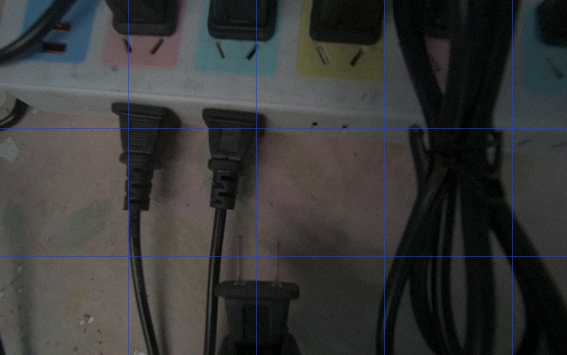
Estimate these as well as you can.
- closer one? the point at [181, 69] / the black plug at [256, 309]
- the black plug at [256, 309]
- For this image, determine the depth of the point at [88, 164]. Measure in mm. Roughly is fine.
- 132 mm
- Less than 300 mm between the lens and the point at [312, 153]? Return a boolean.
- true
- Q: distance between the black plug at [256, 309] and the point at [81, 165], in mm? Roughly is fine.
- 124 mm
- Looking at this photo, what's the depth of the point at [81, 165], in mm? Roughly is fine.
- 132 mm
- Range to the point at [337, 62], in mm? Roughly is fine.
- 114 mm
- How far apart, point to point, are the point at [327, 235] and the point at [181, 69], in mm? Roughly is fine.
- 96 mm
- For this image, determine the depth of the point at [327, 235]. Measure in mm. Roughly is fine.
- 130 mm
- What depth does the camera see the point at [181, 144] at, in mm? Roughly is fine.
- 136 mm
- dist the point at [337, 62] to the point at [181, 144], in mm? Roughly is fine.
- 83 mm
